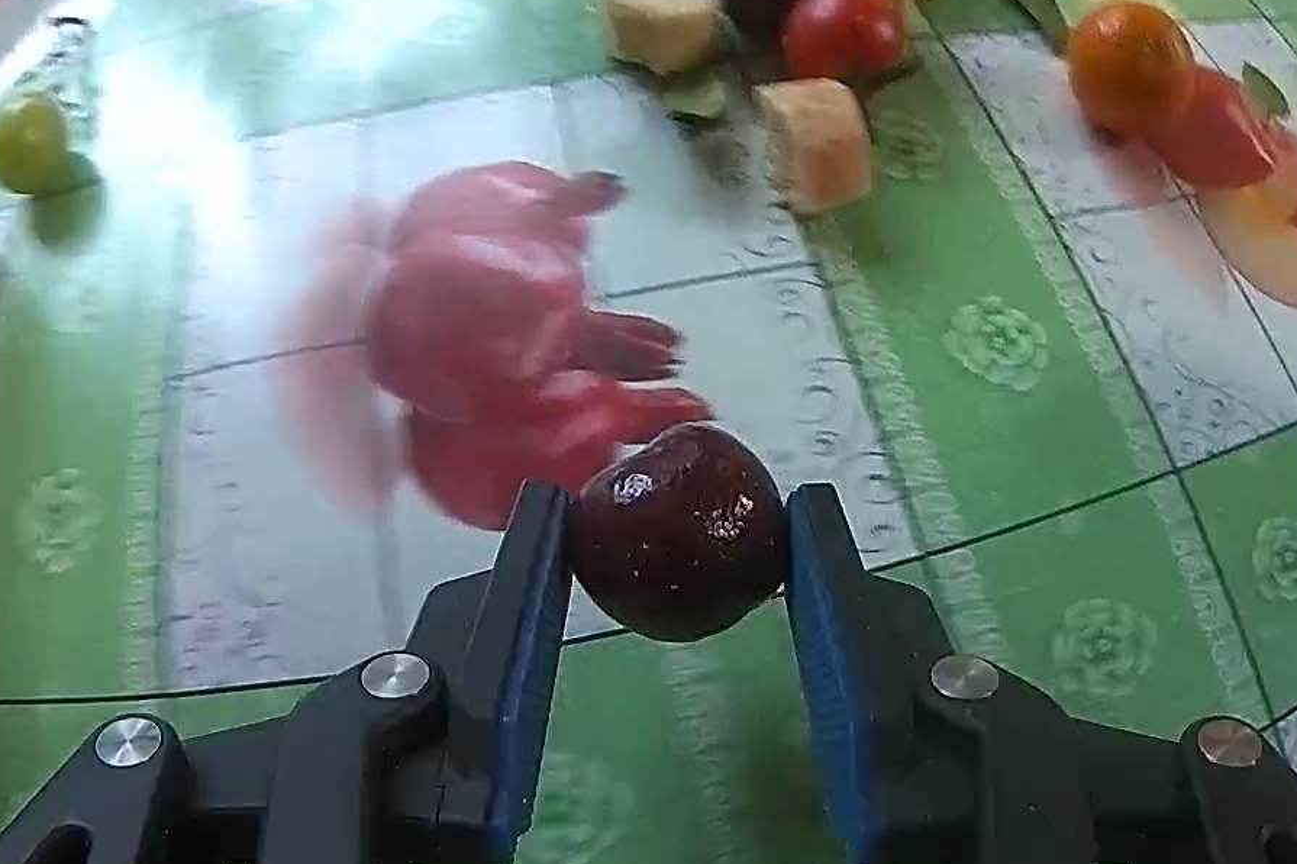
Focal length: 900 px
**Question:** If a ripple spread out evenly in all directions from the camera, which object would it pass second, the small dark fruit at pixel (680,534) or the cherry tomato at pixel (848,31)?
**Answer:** the cherry tomato

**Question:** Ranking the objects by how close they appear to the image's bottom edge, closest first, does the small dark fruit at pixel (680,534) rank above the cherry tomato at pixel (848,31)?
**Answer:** yes

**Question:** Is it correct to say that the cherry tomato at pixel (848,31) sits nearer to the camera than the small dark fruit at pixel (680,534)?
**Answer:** no

